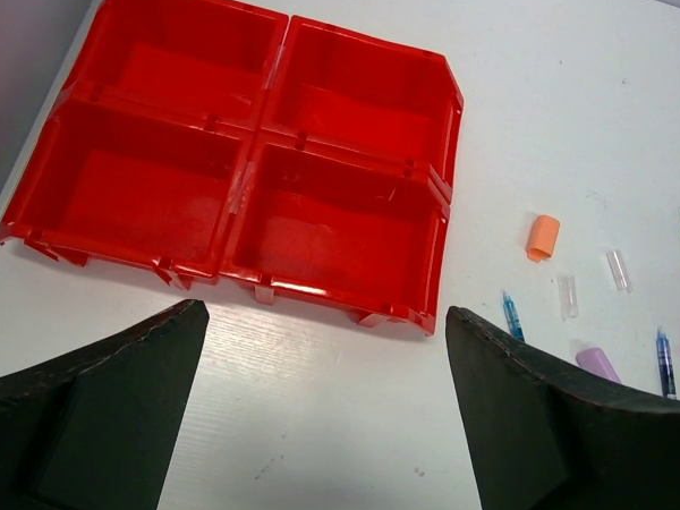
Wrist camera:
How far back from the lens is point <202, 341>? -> About 5.9 inches.
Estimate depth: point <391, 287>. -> About 16.2 inches.
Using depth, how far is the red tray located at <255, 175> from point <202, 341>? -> About 8.3 inches.
